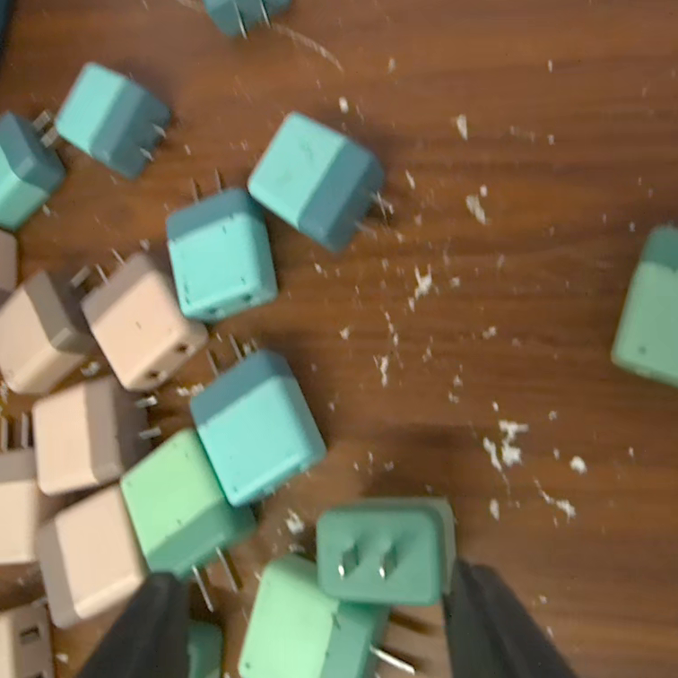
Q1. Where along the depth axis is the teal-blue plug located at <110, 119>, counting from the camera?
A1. 32.1 cm.

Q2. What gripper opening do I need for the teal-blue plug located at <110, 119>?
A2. 5.6 cm.

